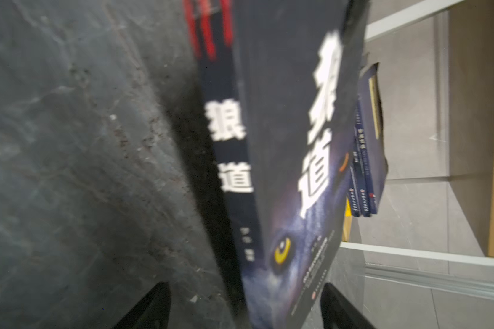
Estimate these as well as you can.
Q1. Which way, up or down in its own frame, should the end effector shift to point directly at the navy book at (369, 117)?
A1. up

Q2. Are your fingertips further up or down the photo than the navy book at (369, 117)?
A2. down

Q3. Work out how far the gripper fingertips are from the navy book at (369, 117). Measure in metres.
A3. 0.278

